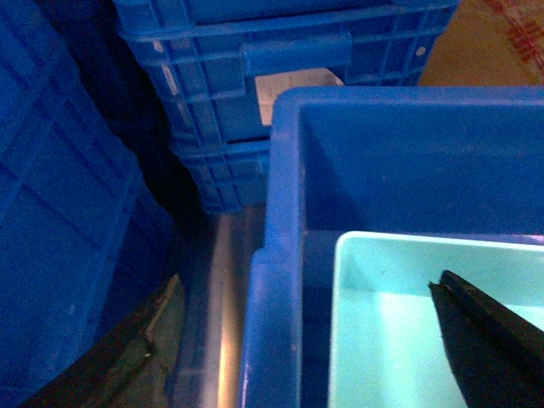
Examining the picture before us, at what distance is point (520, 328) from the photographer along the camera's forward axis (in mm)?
74

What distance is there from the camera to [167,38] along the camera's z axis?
0.290 m

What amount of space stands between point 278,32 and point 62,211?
0.244 meters

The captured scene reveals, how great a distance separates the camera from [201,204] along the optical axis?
550 millimetres

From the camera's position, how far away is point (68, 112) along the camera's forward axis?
0.309 metres

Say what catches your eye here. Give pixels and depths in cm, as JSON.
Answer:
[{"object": "crate wall", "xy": [280, 256], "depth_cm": 15.5}, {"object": "blue box", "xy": [382, 322], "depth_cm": 28.7}]

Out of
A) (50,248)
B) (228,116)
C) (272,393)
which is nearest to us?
(272,393)

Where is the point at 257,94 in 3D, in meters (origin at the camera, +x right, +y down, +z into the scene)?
(-0.022, -0.119, 0.351)

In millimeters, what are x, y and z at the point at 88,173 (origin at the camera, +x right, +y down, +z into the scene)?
(-190, -37, 342)

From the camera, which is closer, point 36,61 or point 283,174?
point 283,174

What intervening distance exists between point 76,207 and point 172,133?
0.136 metres

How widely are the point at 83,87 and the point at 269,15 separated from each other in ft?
0.640

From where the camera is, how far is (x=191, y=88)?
337 mm

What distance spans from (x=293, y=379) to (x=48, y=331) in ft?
0.838

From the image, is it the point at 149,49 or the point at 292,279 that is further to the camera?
the point at 149,49

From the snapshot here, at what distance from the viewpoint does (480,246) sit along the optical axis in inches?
8.73

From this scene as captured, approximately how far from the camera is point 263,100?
359 millimetres

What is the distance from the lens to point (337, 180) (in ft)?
0.886
